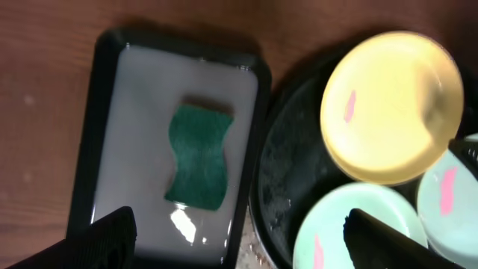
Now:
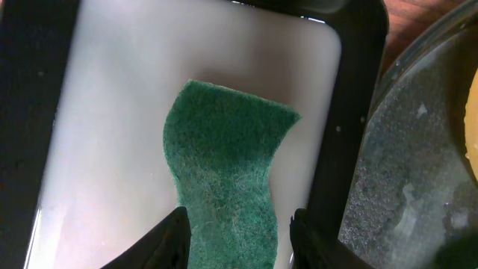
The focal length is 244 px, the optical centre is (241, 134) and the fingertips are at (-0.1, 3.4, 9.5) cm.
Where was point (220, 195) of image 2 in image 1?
[197, 159]
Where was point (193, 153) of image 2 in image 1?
[184, 140]
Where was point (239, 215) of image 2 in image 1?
[207, 169]
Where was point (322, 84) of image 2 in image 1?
[248, 103]
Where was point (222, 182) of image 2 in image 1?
[198, 153]
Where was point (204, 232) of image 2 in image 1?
[190, 178]
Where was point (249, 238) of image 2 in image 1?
[213, 180]
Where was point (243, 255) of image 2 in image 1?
[210, 188]
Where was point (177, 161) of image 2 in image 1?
[176, 144]
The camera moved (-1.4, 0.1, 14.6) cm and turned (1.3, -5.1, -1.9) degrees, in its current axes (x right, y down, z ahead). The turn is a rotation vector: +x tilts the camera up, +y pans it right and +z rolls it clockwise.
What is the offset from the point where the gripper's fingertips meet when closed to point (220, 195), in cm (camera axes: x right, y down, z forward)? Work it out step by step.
Match in image 1: (197, 159)
Lens distortion: small
With the camera's turn undone = (197, 159) rotated by (-1.3, 5.1, 1.9) degrees = (218, 163)
Disparity in y = 163 − 195 = -32 px
Pixels from centre = 163 − 134 = 29 px
Depth = (focal length × move down − pixels from centre × move ahead) / disparity = (244 × 0.1 − 29 × 14.6) / (-32) = (24.4 − 423.4) / (-32) = -399 / (-32) = 12.5 cm
Right of the camera = (x − centre x) × depth / focal length = (220 − 241) × 12.5 / 244 = -1.1 cm
Down from the camera = (y − centre y) × depth / focal length = (195 − 134) × 12.5 / 244 = 3.1 cm
Offset = (right, down, depth) − fingertips = (-1.1, 3.1, 12.5) − (-0.1, 3.4, 9.5) = (-1.0, -0.3, 3.0) cm
Between the fingers? no
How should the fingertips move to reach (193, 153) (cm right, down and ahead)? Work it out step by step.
Match in image 1: (184, 140)
Lens distortion: small
With the camera's turn undone = (184, 140) rotated by (-1.3, 5.1, 1.9) degrees = (206, 144)
Disparity in x = 206 − 193 = 13 px
Pixels from centre = 206 − 241 = -35 px
Depth = (focal length × move right − pixels from centre × move ahead) / disparity = (244 × (-1.4) − (-35) × 14.6) / 13 = (-341.6 − (-511)) / 13 = 169.4 / 13 = 13.0 cm
Right of the camera = (x − centre x) × depth / focal length = (193 − 241) × 13.0 / 244 = -2.6 cm
Down from the camera = (y − centre y) × depth / focal length = (153 − 134) × 13.0 / 244 = 1.0 cm
Offset = (right, down, depth) − fingertips = (-2.6, 1.0, 13.0) − (-0.1, 3.4, 9.5) = (-2.5, -2.4, 3.5) cm
Between the fingers? no
